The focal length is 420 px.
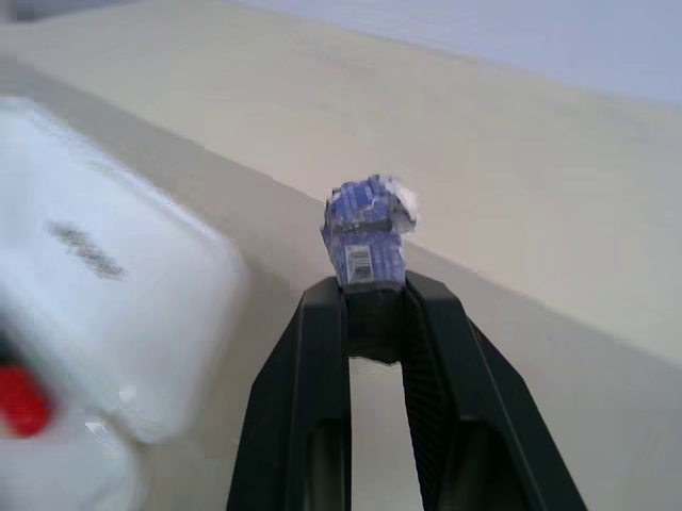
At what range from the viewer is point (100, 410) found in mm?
190

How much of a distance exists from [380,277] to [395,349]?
0.055ft

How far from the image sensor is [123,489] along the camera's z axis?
16.8cm

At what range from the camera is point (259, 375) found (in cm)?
6.5

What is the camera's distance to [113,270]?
0.660 ft

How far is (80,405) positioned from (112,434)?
0.023m

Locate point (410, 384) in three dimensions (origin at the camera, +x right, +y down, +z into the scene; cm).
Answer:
(1.4, 2.5, 7.9)

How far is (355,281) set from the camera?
84 millimetres

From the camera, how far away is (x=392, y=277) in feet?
0.277

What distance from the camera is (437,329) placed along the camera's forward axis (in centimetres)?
6.8

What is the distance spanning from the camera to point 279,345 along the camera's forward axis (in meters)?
0.068

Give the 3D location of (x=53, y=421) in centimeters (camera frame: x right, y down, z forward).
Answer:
(-12.8, 7.6, 18.6)

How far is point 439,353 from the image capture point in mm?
64

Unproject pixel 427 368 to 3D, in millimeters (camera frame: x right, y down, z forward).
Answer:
(15, 18, 67)
